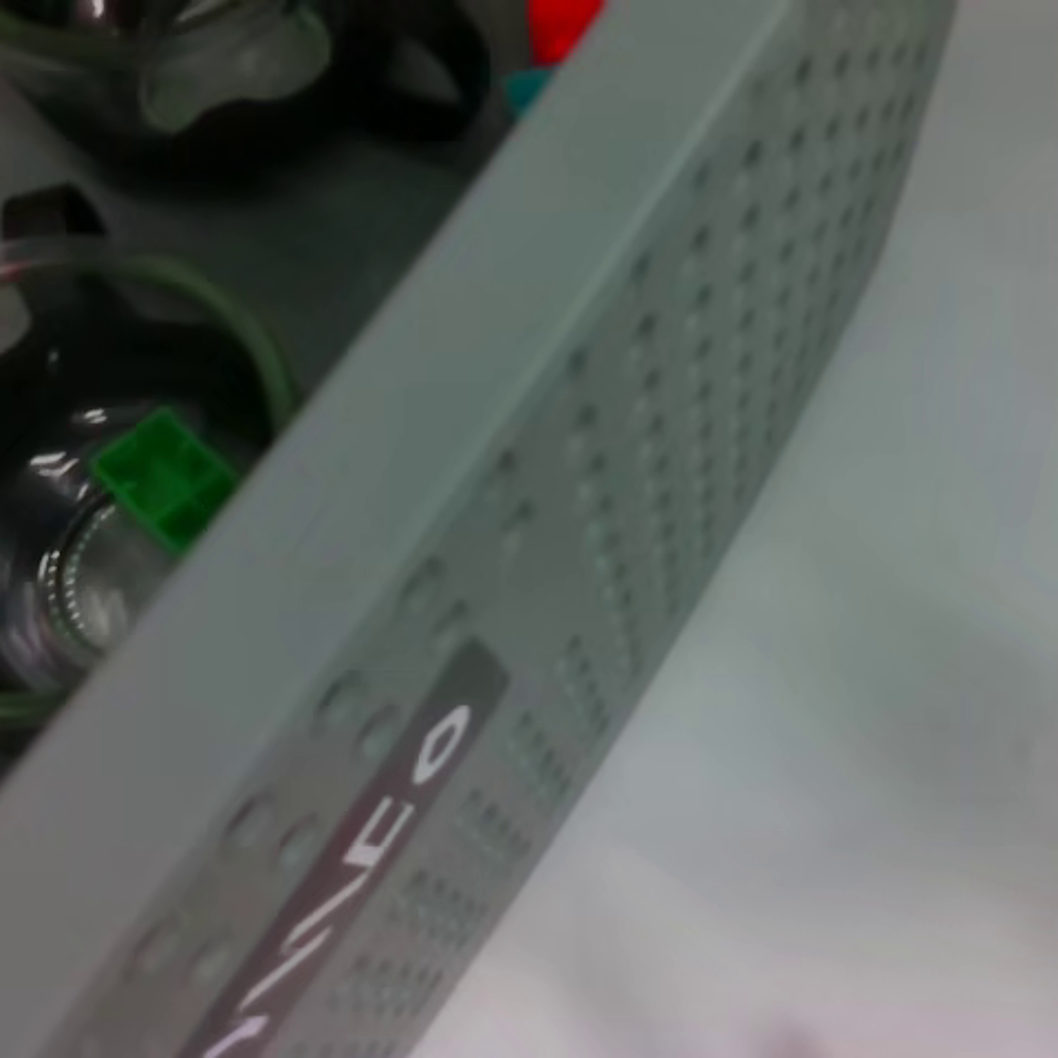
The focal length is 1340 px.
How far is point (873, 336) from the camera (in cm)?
24.5
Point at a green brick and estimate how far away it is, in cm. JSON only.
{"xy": [164, 474], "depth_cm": 22.2}
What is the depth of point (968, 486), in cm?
23.5
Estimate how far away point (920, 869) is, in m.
0.214
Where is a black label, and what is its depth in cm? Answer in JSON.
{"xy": [344, 869], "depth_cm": 11.3}
